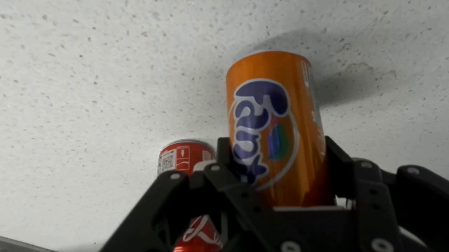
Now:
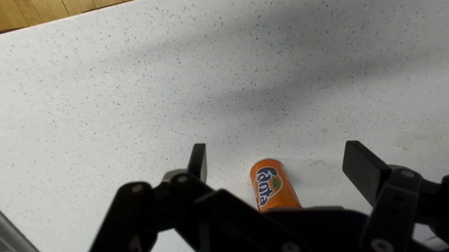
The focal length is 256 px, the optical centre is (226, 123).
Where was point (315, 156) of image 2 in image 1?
[351, 53]
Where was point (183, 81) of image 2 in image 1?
out of view
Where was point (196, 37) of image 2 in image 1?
out of view
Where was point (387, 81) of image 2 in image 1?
out of view
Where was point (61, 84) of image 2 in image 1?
out of view
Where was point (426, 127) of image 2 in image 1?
out of view
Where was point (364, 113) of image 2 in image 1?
out of view
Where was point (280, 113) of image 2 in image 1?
out of view
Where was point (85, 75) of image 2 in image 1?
out of view
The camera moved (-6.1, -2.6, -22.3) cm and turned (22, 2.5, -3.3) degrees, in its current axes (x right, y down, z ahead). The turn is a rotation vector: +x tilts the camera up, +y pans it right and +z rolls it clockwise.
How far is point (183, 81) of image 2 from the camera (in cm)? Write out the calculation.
In image 1: out of view, so can't triangulate
Depth by eye ≈ 33.3 cm
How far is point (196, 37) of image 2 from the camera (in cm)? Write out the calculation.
In image 1: out of view, so can't triangulate
Depth by eye ≈ 30.8 cm
